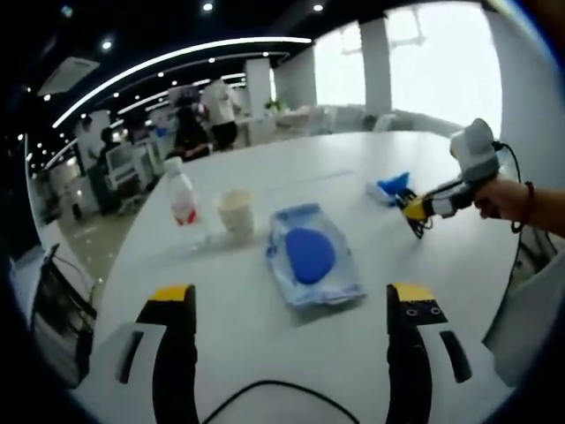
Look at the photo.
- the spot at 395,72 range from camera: 190.4 cm.
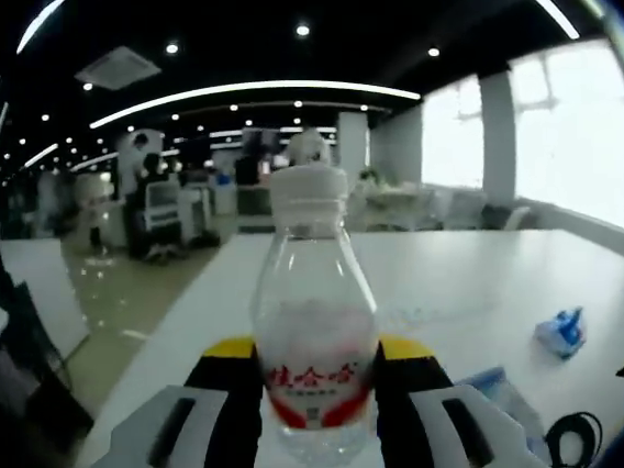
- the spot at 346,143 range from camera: 517.7 cm.
